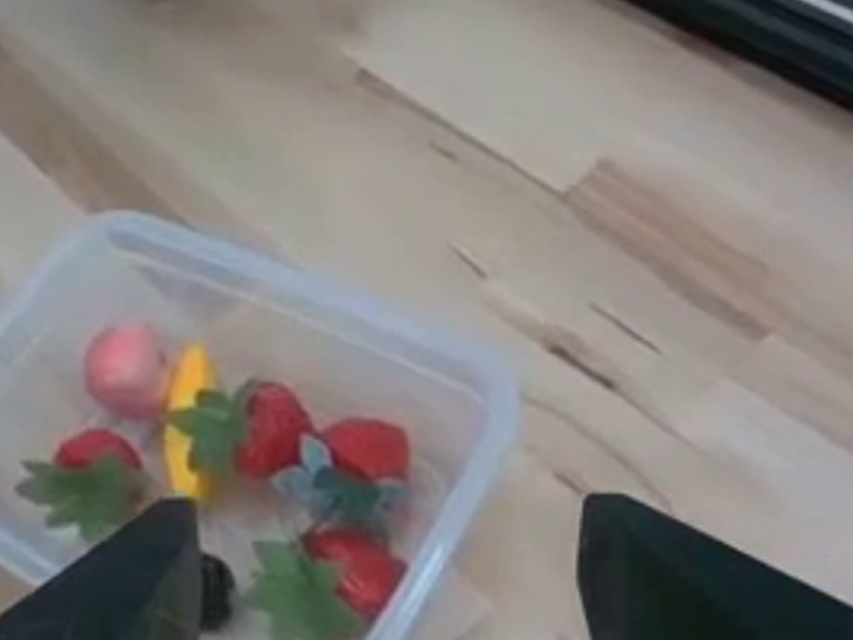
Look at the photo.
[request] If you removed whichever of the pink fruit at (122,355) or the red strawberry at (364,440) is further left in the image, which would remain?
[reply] the red strawberry
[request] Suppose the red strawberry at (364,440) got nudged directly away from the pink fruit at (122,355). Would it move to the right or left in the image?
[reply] right
